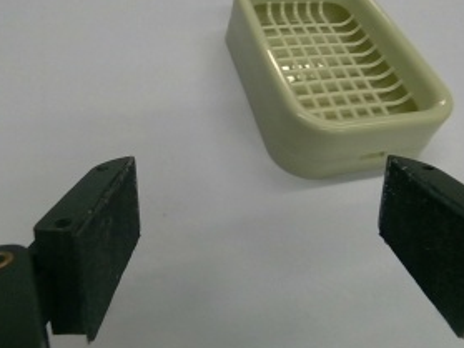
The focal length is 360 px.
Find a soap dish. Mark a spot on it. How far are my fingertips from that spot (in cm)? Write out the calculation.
Where the fingertips would meet: at (255, 179), depth ≈ 11.2 cm
Soap dish: at (348, 97), depth ≈ 18.4 cm
Forward = object depth − fingertip depth = 18.4 − 11.2 = 7.2 cm
Right of the fingertips ≈ 5.5 cm
Down from the fingertips ≈ -3.7 cm
Straight-line distance = √(forward² + right² + down²) = √(7.2² + 5.5² + (-3.7)²) = 9.8 cm
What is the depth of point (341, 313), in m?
0.135
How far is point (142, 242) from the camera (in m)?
0.143
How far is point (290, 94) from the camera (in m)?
0.158
